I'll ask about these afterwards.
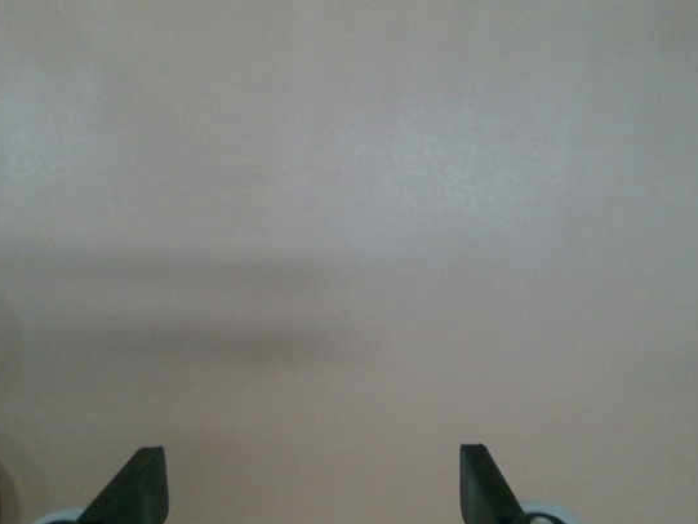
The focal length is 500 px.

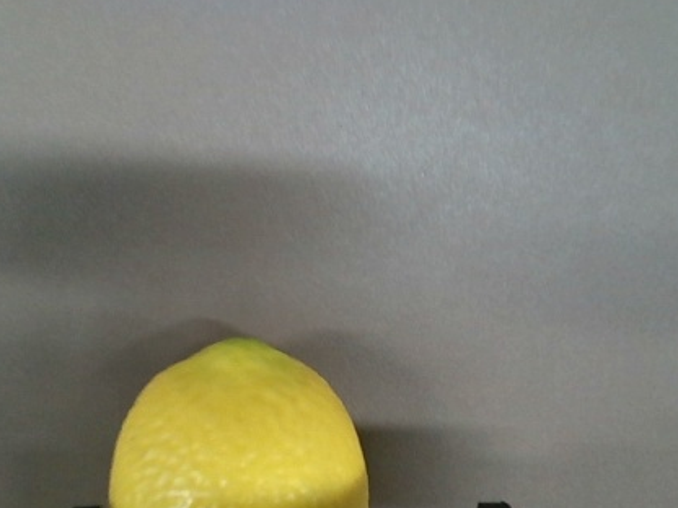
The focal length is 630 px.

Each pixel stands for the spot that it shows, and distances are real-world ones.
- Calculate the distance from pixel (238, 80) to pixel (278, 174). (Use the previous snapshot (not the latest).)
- 0.112 m
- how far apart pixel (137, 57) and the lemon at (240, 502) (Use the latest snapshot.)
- 0.111 m
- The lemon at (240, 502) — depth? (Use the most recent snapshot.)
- 0.127 m
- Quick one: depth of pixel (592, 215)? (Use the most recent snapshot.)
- 0.175 m
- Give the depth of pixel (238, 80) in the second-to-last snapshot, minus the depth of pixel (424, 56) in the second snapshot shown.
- 0.389 m
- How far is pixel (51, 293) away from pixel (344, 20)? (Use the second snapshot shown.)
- 0.106 m
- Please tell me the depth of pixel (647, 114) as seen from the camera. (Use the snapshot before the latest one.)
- 0.557 m
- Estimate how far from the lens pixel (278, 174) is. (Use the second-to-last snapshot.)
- 0.567 m
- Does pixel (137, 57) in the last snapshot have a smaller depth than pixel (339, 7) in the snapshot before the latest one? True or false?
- true
